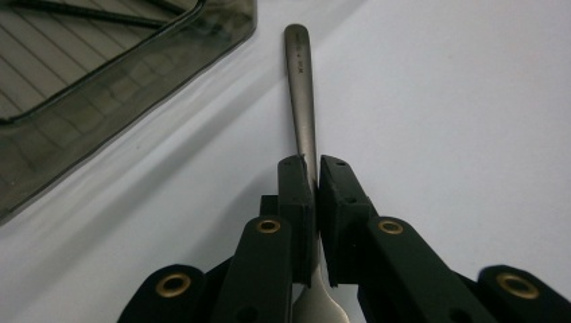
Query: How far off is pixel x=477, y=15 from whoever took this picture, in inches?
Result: 6.8 inches
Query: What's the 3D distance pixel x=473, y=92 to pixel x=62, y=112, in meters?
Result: 0.177 meters
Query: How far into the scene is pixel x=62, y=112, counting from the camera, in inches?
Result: 3.8 inches
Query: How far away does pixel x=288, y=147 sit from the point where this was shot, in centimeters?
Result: 12.4 centimeters
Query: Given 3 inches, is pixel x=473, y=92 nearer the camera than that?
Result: no
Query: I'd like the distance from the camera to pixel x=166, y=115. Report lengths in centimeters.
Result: 13.2 centimeters
